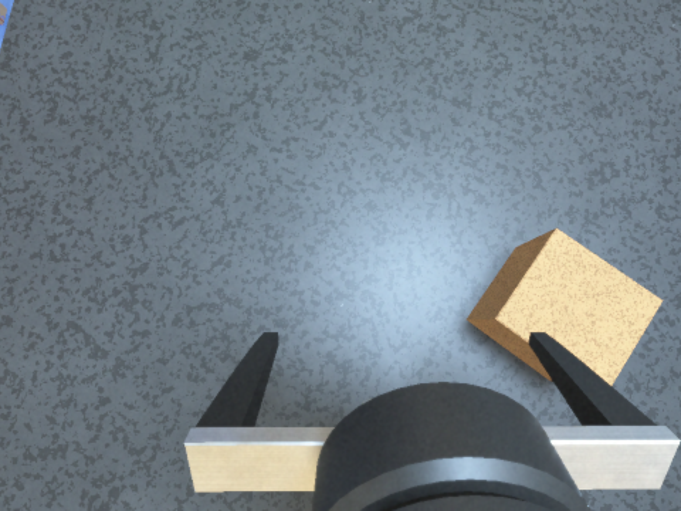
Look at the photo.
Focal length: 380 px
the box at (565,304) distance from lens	21.8 cm
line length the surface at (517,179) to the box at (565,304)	12.1 cm
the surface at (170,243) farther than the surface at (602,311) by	8.7 cm
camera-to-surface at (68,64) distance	33.5 cm
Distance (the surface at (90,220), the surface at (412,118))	27.2 cm
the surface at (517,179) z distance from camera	29.8 cm
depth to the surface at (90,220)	31.0 cm
